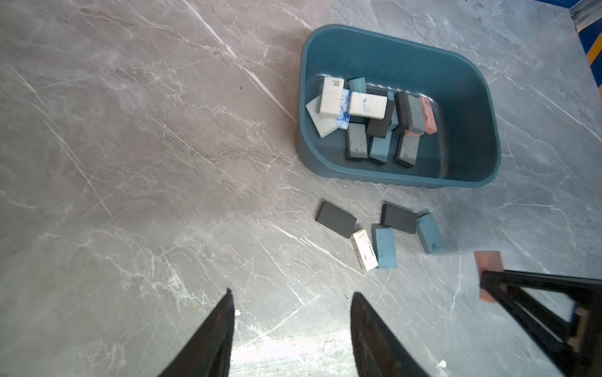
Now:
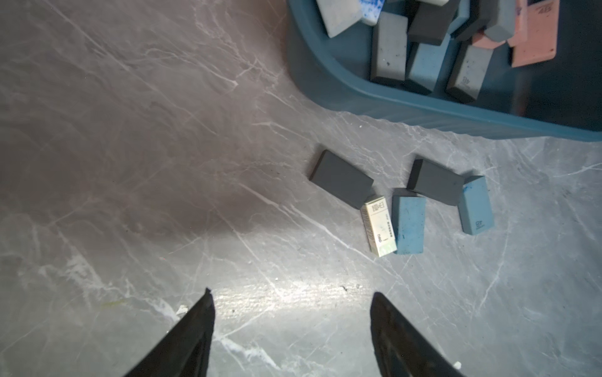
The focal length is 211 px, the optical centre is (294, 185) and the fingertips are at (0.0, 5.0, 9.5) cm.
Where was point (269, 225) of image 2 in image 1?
[292, 252]
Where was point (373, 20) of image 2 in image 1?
[345, 127]
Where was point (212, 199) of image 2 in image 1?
[256, 235]
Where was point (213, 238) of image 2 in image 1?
[257, 261]
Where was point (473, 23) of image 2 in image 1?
[401, 126]
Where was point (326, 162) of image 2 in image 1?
[325, 209]
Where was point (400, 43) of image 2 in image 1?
[362, 138]
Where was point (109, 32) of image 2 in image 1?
[202, 145]
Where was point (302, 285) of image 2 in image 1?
[316, 294]
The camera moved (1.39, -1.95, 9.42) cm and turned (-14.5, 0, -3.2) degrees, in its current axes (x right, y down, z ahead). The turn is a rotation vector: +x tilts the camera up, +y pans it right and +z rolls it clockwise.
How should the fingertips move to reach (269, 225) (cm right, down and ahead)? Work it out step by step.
Match in image 1: (292, 252)
Lens distortion: small, but non-square pixels can throw off triangulation
Estimated depth ≈ 15.7 cm
Right of the camera ≈ -1.9 cm
Down from the camera ≈ 2.8 cm
From the fingertips = (right, down, depth) − fingertips = (-1.9, 2.8, 15.7) − (0.0, 5.0, 9.5) = (-1.9, -2.2, 6.2) cm
Is that point where the fingertips would close? no
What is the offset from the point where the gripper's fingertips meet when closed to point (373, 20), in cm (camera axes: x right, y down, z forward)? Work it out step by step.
Match in image 1: (345, 127)
Lens distortion: small
With the camera's turn undone = (345, 127) rotated by (14.5, 0, 3.2) degrees = (356, 67)
Shift in y = 67 − 20 = 47 px
Pixels from centre = 67 − 185 = -118 px
Depth = (focal length × move down − pixels from centre × move ahead) / shift = (211 × (-1.95) − (-118) × 9.42) / 47 = (-411.45 − (-1111.56)) / 47 = 700.11 / 47 = 14.9 cm
Right of the camera ≈ 5.6 cm
Down from the camera ≈ -10.9 cm
From the fingertips = (right, down, depth) − fingertips = (5.6, -10.9, 14.9) − (0.0, 5.0, 9.5) = (5.6, -15.9, 5.4) cm
Is that point where the fingertips would close? no
